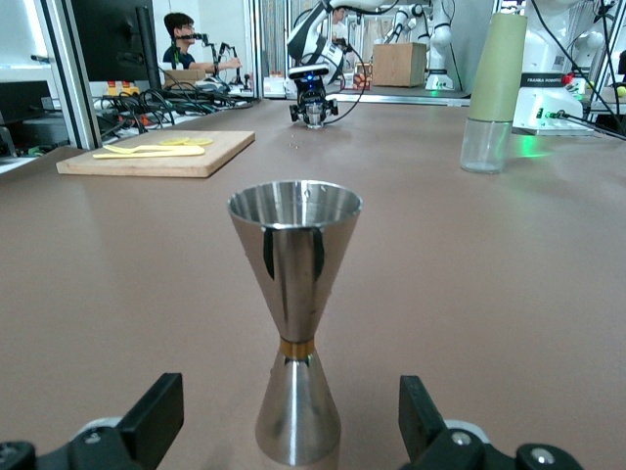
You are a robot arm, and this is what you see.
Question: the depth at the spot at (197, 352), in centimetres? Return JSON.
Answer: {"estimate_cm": 23.0}

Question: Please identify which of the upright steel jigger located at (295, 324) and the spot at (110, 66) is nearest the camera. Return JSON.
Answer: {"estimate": "upright steel jigger located at (295, 324)"}

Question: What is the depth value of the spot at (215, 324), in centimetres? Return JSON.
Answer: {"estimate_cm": 25.5}

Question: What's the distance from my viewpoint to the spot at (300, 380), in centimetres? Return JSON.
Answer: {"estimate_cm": 15.6}

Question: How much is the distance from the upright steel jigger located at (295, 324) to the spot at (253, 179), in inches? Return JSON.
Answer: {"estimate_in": 18.2}

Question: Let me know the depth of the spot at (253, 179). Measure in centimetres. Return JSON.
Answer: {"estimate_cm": 57.8}

